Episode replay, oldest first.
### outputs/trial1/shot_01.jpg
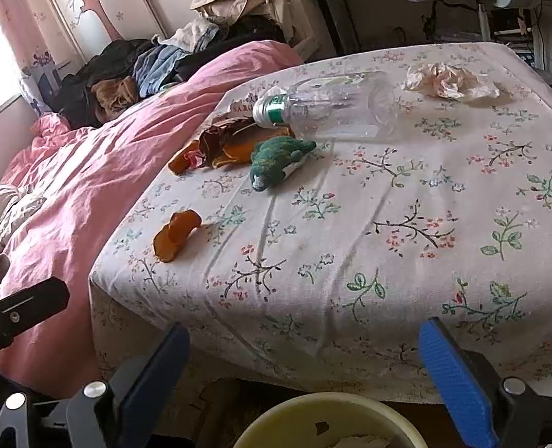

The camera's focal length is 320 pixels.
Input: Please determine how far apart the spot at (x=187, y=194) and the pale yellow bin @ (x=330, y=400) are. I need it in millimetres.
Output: around 262mm
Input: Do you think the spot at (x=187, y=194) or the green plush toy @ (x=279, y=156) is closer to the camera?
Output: the green plush toy @ (x=279, y=156)
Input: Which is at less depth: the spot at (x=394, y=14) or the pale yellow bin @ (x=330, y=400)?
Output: the pale yellow bin @ (x=330, y=400)
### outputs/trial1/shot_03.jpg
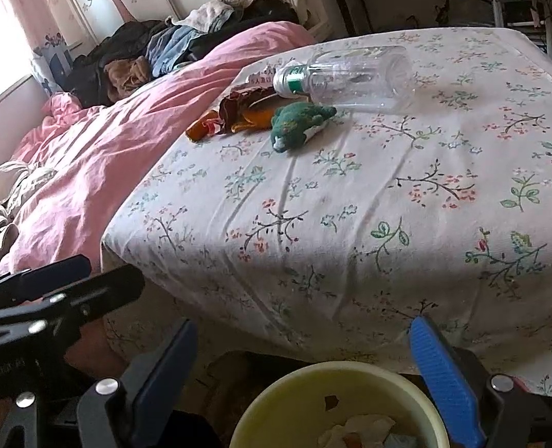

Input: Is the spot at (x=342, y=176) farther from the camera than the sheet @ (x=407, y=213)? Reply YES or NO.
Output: YES
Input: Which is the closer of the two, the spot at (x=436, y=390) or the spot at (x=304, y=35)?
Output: the spot at (x=436, y=390)
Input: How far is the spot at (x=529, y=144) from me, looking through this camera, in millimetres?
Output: around 165mm
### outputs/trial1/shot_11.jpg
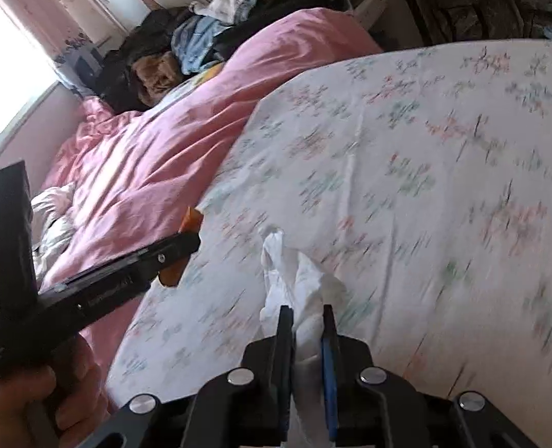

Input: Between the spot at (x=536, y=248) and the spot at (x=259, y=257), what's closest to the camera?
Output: the spot at (x=536, y=248)
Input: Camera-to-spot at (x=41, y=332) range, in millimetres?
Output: around 109mm
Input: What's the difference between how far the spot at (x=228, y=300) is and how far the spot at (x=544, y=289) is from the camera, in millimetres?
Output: around 128mm
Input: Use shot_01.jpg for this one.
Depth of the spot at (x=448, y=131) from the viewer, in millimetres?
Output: around 240mm
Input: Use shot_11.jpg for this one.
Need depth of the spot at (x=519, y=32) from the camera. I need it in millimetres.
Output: around 704mm
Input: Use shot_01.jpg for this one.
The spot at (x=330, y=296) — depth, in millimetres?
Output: around 171mm
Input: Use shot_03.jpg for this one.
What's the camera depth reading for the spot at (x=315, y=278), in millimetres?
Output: around 197mm
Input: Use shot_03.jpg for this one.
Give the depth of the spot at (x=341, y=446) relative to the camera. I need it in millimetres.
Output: around 400mm
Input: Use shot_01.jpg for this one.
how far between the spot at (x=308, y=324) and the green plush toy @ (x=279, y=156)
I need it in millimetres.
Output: around 146mm
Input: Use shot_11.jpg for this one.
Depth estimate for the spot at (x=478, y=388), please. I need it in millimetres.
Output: around 111mm
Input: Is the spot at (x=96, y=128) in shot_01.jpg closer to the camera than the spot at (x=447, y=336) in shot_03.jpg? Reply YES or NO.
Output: NO
